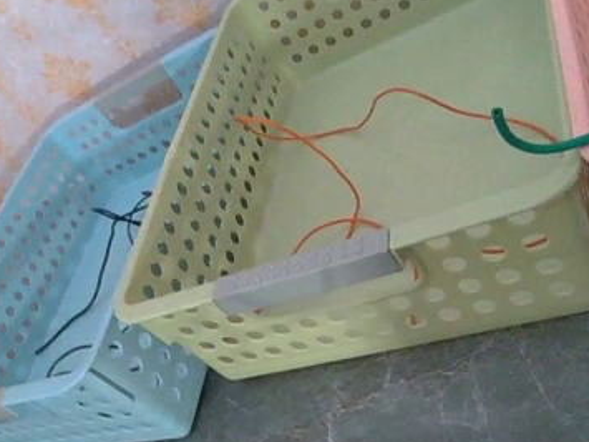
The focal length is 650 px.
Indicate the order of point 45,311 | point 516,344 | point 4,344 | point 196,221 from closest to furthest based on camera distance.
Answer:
point 516,344 → point 196,221 → point 4,344 → point 45,311

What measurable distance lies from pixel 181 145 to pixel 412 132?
0.451ft

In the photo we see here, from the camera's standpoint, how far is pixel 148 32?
1.777ft

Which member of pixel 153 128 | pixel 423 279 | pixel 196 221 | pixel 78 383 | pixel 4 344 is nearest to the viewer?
pixel 423 279

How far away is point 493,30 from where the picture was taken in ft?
1.373

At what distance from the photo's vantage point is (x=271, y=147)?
18.20 inches

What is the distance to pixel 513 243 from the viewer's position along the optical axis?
22.9 cm

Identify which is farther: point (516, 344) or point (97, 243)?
point (97, 243)

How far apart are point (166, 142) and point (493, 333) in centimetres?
35.2

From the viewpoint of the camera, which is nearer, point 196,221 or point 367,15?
point 196,221

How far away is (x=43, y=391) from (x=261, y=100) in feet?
0.858

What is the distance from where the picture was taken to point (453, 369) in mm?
279

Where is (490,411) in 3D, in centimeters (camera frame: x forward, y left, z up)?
(25.7, -7.8, -7.6)

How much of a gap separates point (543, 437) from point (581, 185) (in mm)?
95

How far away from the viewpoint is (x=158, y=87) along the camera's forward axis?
51.4cm

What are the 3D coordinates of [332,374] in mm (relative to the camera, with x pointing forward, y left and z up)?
(315, -18, -75)

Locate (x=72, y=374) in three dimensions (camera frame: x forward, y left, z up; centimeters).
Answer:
(28.8, 10.2, -7.1)

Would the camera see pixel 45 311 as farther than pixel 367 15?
Yes

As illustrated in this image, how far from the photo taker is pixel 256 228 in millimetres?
413

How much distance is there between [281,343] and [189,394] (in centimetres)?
7.4

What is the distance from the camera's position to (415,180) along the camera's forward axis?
0.368 meters

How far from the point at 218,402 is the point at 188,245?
8.8 centimetres

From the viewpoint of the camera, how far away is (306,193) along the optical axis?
0.418 metres
